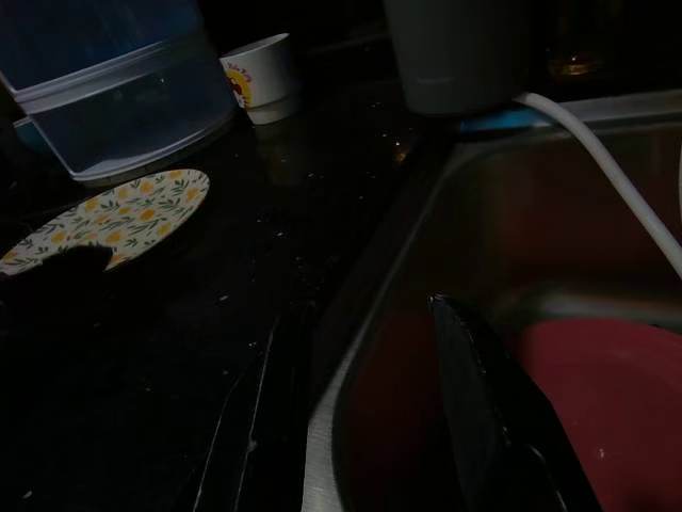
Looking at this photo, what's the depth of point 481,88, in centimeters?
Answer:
35.0 cm
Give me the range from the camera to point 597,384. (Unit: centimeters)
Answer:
35.2 cm
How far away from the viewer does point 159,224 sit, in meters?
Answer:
0.363 m
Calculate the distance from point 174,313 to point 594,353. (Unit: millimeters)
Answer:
347 mm
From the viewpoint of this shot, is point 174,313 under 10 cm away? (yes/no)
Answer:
no
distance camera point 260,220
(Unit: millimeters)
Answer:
317 mm
